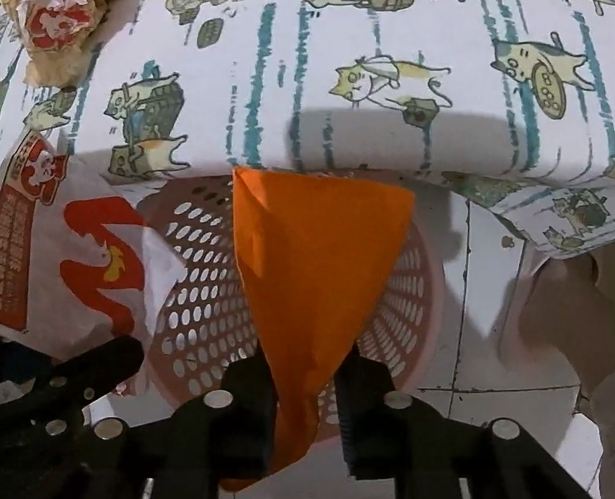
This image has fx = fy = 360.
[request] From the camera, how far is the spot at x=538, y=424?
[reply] 39.3 cm
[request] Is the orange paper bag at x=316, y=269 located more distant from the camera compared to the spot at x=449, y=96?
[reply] no
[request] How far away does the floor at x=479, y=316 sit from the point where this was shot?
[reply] 42.2 cm
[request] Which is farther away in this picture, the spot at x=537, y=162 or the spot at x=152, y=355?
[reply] the spot at x=152, y=355
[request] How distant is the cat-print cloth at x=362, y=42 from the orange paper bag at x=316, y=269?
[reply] 9.6 cm
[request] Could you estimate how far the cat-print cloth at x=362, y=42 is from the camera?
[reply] 12.8 cm
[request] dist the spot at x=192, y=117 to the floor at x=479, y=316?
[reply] 41.8 cm
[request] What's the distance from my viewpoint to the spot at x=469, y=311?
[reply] 42.6 cm
